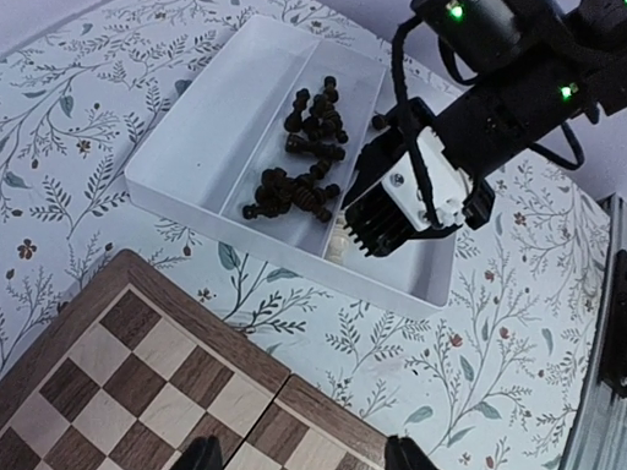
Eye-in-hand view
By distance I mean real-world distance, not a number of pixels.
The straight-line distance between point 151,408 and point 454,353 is twenty-four centimetres.
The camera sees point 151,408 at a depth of twenty-two centimetres.
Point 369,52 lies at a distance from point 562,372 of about forty-four centimetres.
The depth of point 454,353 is thirty-three centimetres.
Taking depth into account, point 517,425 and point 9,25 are sixty-seven centimetres apart.
